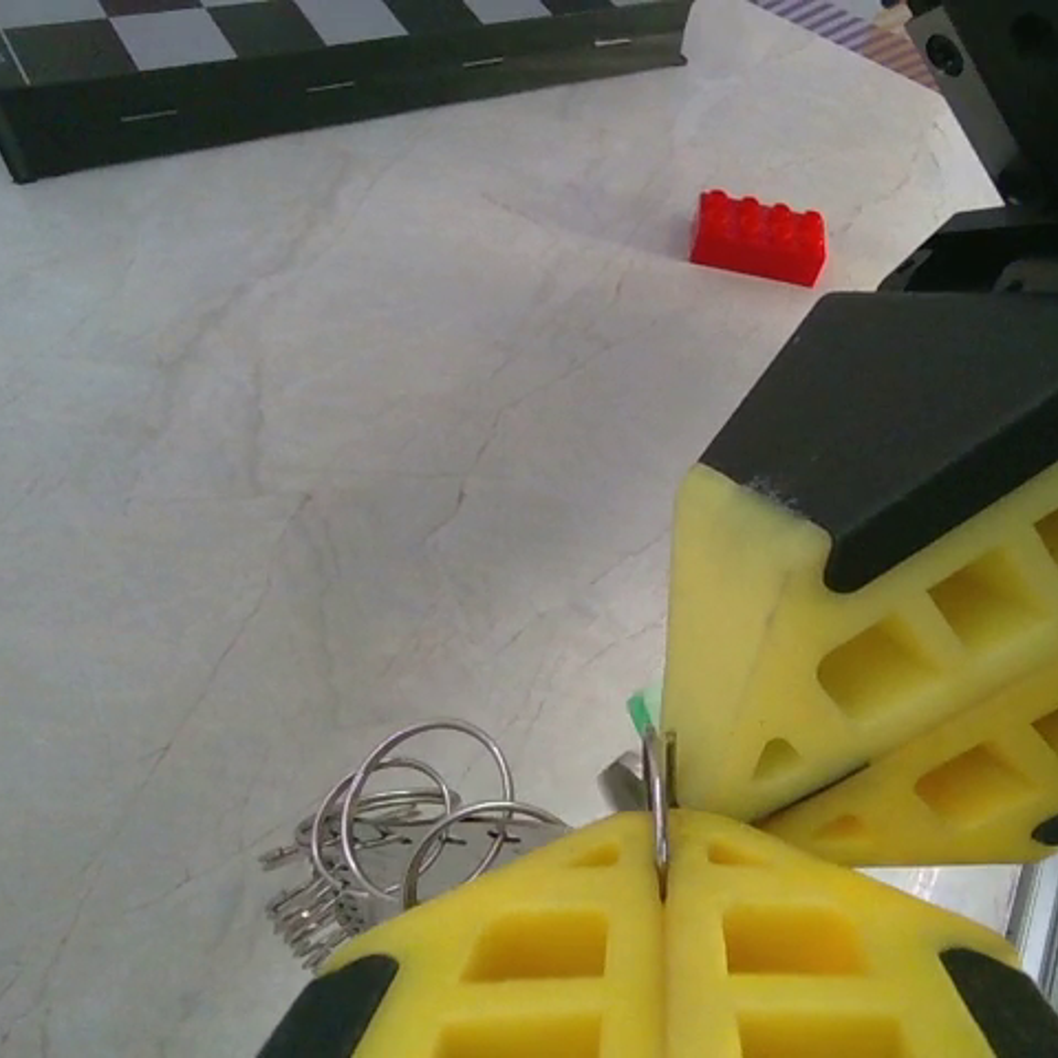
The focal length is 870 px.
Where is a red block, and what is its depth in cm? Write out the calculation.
Location: (746, 236)
Edges: (697, 224), (824, 251)
Apparent size = √((824 - 697)² + (251 - 224)²) = 130 px
Actual size ≈ 6.3 cm
Depth = focal length × actual size / apparent size = 870 × 6.3 / 130 = 42.2 cm
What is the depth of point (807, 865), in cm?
7.6
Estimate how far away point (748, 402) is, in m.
0.106
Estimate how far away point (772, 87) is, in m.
0.525
